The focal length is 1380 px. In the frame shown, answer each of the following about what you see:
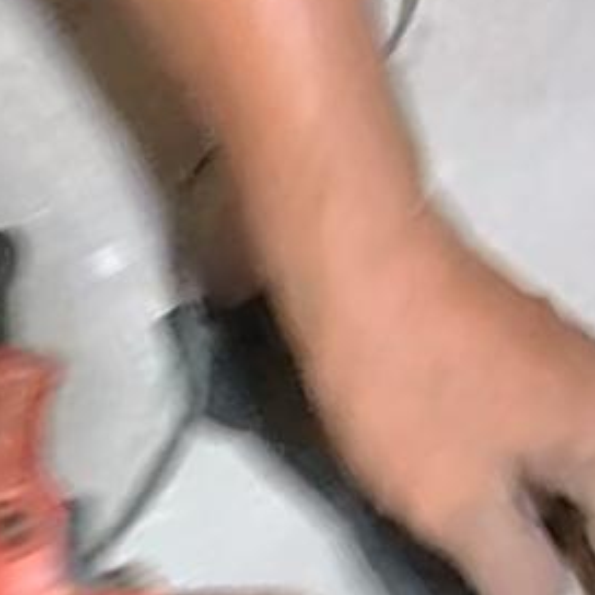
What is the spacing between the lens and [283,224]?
0.349 meters

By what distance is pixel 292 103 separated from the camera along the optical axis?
34.0 centimetres

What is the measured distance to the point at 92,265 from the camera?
0.632 metres

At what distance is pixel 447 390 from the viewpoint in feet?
1.141

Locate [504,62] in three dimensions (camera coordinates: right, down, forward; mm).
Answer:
(96, -109, 634)

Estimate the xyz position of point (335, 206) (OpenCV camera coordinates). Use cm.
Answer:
(1.0, -2.3, 34.5)

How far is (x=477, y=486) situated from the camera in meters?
0.350

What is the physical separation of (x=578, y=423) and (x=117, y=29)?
36.1cm

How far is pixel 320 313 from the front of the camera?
0.350 meters

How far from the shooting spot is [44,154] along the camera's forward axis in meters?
0.638

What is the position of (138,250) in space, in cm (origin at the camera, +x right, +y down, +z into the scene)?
(-7.2, -2.2, 63.3)

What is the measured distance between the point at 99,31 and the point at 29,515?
0.226m

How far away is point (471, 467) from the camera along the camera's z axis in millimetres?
349

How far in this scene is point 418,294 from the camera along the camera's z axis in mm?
349
